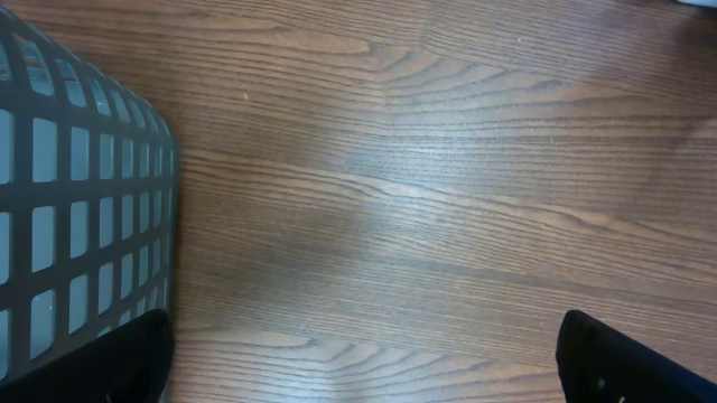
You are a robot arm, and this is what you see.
Gripper needs to face the grey plastic basket at (x=91, y=150). What's the shift across and up/down (centimeters)? Positive means left and up. (13.2, 1.7)
Is the grey plastic basket at (x=91, y=150) beyond where the jaws end up after a 20 cm advance along their pointing direction? Write 1 for yes and 0 for no. 0
